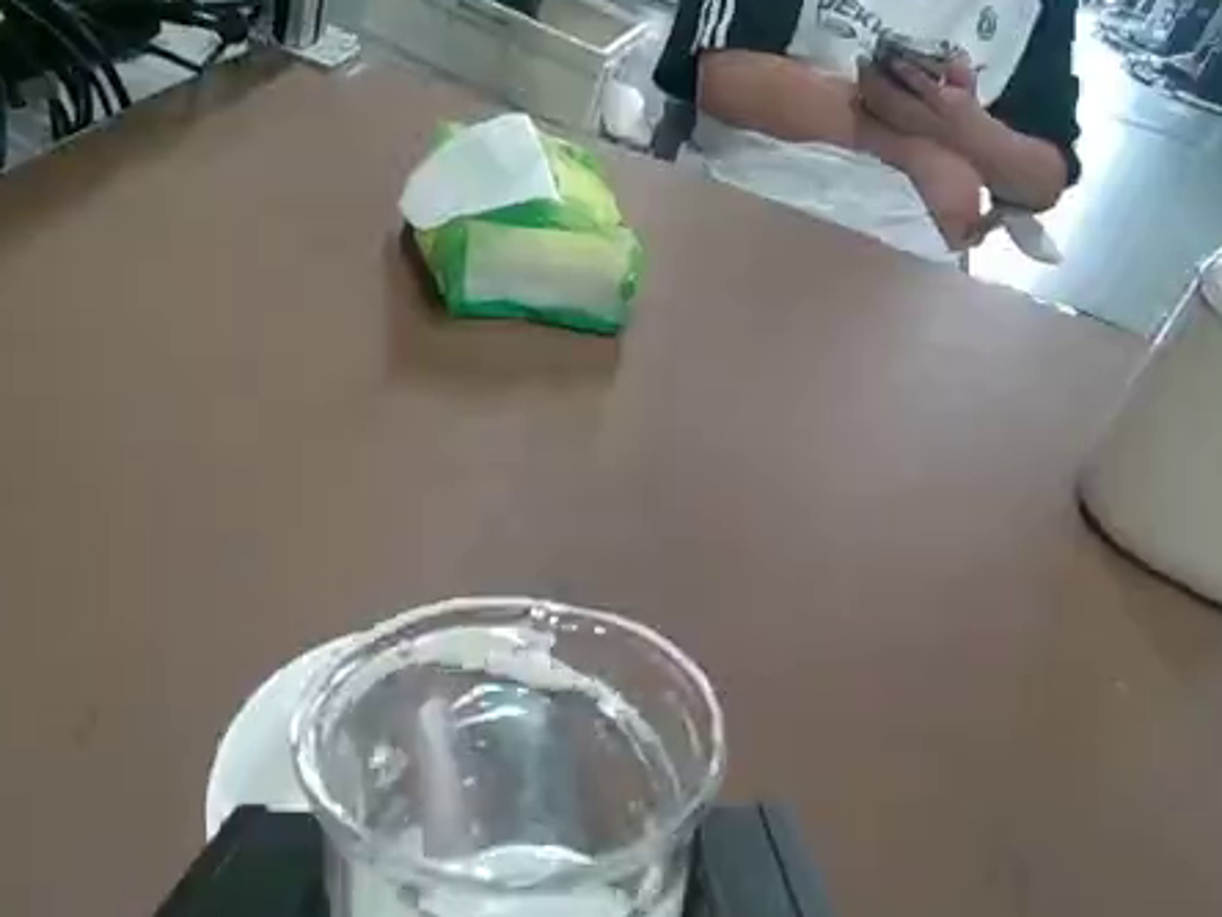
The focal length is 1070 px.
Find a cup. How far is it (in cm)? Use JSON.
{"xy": [507, 755], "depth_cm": 14.6}
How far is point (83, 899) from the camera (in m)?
0.27
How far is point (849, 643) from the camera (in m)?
0.43
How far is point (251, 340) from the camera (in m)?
0.48
